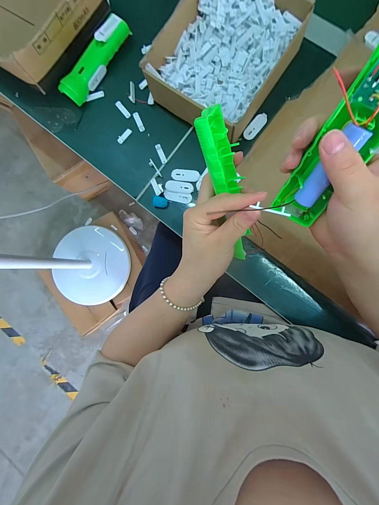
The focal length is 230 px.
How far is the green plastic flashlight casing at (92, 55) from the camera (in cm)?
41.8
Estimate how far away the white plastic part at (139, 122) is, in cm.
42.1
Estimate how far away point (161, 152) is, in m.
0.411
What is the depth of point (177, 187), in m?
0.404
